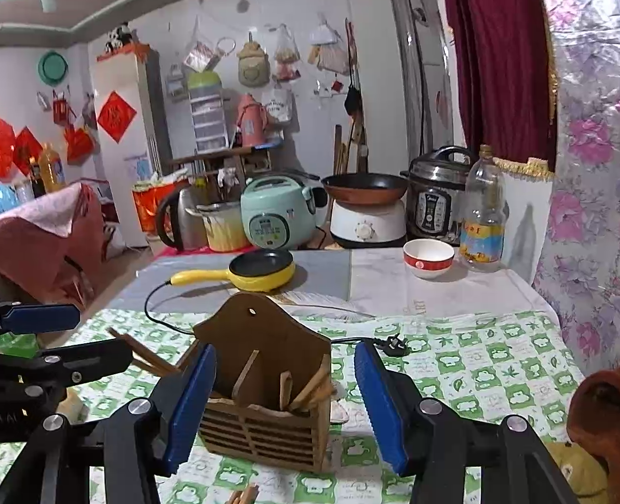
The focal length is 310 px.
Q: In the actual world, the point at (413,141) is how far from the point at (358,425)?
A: 2035 mm.
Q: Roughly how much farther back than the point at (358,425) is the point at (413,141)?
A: 1652 mm.
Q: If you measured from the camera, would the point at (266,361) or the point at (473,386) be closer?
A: The point at (266,361).
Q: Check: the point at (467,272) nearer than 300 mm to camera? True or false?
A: False.
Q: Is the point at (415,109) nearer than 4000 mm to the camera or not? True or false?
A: True.
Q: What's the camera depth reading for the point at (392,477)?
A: 254 mm.
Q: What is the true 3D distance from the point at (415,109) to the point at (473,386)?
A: 1977 mm.
